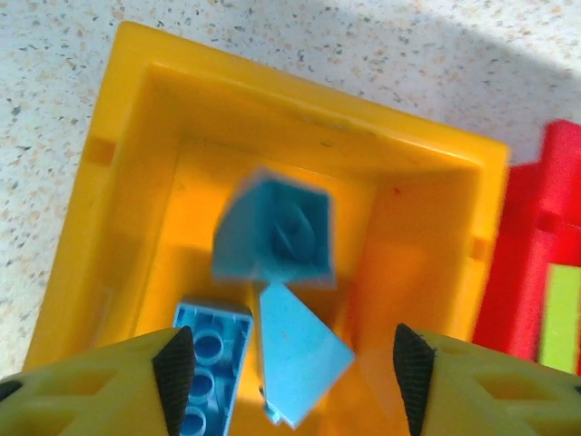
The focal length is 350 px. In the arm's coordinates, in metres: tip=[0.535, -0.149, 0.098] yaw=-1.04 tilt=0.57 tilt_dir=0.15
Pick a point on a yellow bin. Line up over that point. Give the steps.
Yellow bin: at (118, 163)
Spot straight below the gripper: (268, 310)
Offset right in the picture ≈ -0.046 m
Offset up in the picture ≈ 0.049 m
Picture right, in the arm's axes = (cos(yaw), sin(yaw)) = (cos(-1.04), sin(-1.04)) = (0.506, -0.862)
Picture up, in the arm's axes = (-sin(yaw), cos(yaw)) = (0.862, 0.506)
Move = offset right × picture right + offset up × picture up = -0.046 × (0.506, -0.862) + 0.049 × (0.862, 0.506) = (0.019, 0.064) m
Target = tip + move = (0.535, -0.149) + (0.019, 0.064) = (0.554, -0.085) m
Length of the move = √(0.019² + 0.064²) = 0.067 m
Lined up before moving (within 0.02 m)? 0.067 ≥ 0.02, so no
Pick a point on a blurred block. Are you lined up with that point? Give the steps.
Blurred block: at (277, 232)
Spot straight below the gripper: (268, 310)
Offset right in the picture ≈ 0.002 m
Offset up in the picture ≈ 0.031 m
Picture right, in the arm's axes = (cos(yaw), sin(yaw)) = (cos(-1.04), sin(-1.04)) = (0.506, -0.862)
Picture up, in the arm's axes = (-sin(yaw), cos(yaw)) = (0.862, 0.506)
Move = offset right × picture right + offset up × picture up = 0.002 × (0.506, -0.862) + 0.031 × (0.862, 0.506) = (0.028, 0.014) m
Target = tip + move = (0.535, -0.149) + (0.028, 0.014) = (0.563, -0.135) m
Length of the move = √(0.028² + 0.014²) = 0.031 m
Lined up (within 0.02 m)? 0.031 ≥ 0.02, so no
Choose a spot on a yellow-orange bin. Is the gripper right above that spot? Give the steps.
Yellow-orange bin: at (136, 154)
Spot straight below the gripper: (268, 310)
Offset right in the picture ≈ -0.043 m
Offset up in the picture ≈ 0.053 m
Picture right, in the arm's axes = (cos(yaw), sin(yaw)) = (cos(-1.04), sin(-1.04)) = (0.506, -0.862)
Picture up, in the arm's axes = (-sin(yaw), cos(yaw)) = (0.862, 0.506)
Move = offset right × picture right + offset up × picture up = -0.043 × (0.506, -0.862) + 0.053 × (0.862, 0.506) = (0.024, 0.064) m
Target = tip + move = (0.535, -0.149) + (0.024, 0.064) = (0.559, -0.085) m
Length of the move = √(0.024² + 0.064²) = 0.068 m
Lined up (within 0.02 m)? 0.068 ≥ 0.02, so no
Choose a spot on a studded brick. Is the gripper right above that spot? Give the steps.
Studded brick: at (211, 350)
Spot straight below the gripper: (268, 310)
Offset right in the picture ≈ -0.022 m
Offset up in the picture ≈ -0.017 m
Picture right, in the arm's axes = (cos(yaw), sin(yaw)) = (cos(-1.04), sin(-1.04)) = (0.506, -0.862)
Picture up, in the arm's axes = (-sin(yaw), cos(yaw)) = (0.862, 0.506)
Move = offset right × picture right + offset up × picture up = -0.022 × (0.506, -0.862) + (-0.017) × (0.862, 0.506) = (-0.026, 0.010) m
Target = tip + move = (0.535, -0.149) + (-0.026, 0.010) = (0.509, -0.139) m
Length of the move = √((-0.026)² + 0.010²) = 0.028 m
Lined up (within 0.02 m)? 0.028 ≥ 0.02, so no
